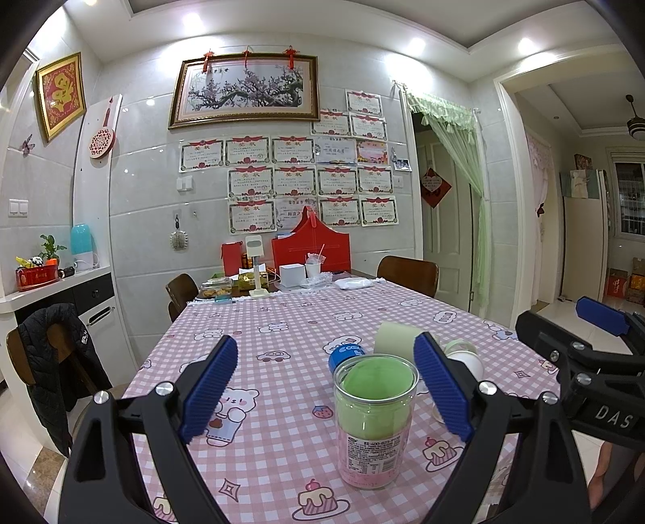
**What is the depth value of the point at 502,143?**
Roughly 1641 millimetres from the viewpoint.

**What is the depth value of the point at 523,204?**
Roughly 1600 millimetres from the viewpoint.

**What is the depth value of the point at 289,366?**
Roughly 444 millimetres from the viewpoint.

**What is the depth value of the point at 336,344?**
Roughly 526 millimetres from the viewpoint.

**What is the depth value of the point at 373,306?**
Roughly 765 millimetres from the viewpoint.

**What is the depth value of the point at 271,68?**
Roughly 1239 millimetres from the viewpoint.

